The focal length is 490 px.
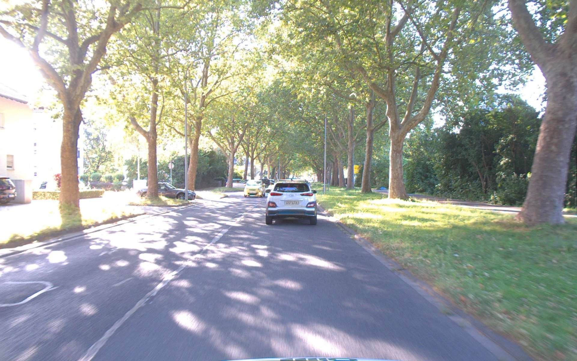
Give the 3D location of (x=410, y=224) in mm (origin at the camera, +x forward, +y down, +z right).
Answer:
(14158, 1315, 3414)

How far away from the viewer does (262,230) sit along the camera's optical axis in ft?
48.4

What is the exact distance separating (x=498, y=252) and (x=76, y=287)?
277 inches

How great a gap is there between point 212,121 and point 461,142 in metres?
23.7

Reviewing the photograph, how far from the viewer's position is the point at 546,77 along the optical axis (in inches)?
451

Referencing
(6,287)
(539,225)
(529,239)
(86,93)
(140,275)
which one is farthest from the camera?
(86,93)

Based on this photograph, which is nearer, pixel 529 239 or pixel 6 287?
pixel 6 287

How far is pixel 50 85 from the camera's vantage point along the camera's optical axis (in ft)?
61.4

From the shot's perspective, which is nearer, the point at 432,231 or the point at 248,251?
the point at 248,251

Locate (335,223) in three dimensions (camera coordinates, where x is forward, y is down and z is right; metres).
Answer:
(17.41, 1.58, 1.51)

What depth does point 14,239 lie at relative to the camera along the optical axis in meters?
11.0

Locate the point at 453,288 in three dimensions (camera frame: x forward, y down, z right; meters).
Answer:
(6.42, 1.40, 2.12)

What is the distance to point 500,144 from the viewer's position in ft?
90.1

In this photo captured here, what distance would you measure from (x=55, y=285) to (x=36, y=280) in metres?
0.52

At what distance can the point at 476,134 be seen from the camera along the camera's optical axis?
105 feet

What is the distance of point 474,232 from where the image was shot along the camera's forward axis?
37.3 feet

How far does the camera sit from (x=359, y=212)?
62.4ft

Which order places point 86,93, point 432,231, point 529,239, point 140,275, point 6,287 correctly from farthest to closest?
point 86,93 > point 432,231 > point 529,239 > point 140,275 > point 6,287

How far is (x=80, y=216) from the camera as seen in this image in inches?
657

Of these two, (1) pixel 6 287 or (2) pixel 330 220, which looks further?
(2) pixel 330 220

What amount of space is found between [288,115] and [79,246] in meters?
48.6

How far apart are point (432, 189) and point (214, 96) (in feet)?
69.5

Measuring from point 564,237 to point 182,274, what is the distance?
784 cm
